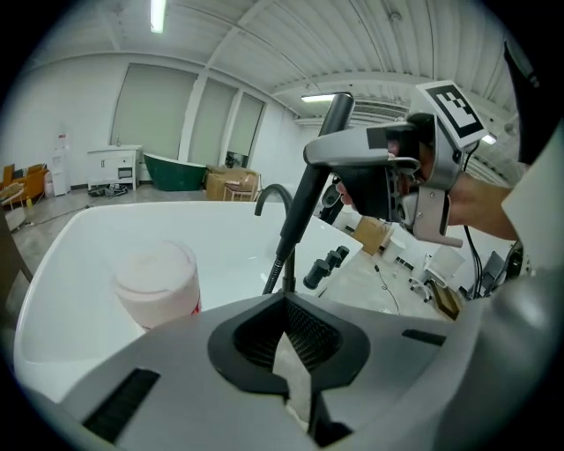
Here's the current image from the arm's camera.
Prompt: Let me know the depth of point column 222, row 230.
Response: Maybe 33.4 in.

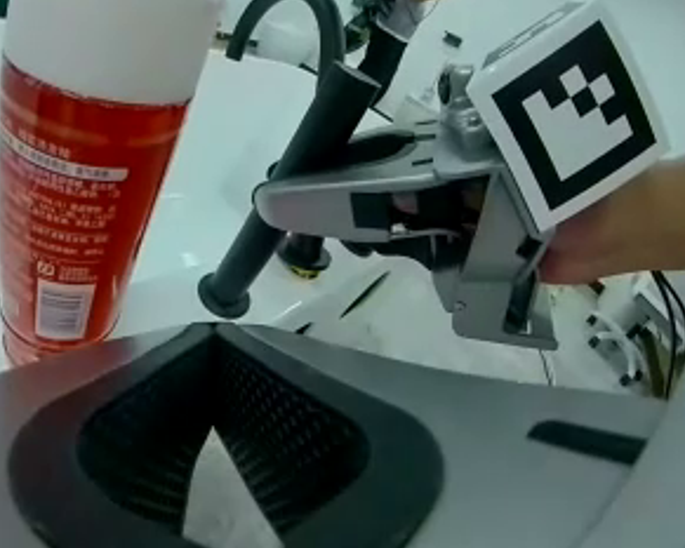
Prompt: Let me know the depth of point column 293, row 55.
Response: Maybe 143.7 in.

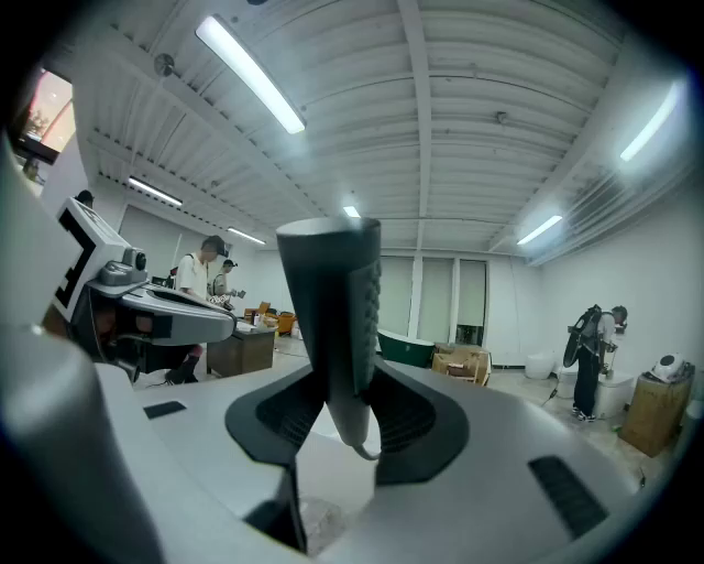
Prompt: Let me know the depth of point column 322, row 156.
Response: Maybe 73.6 in.

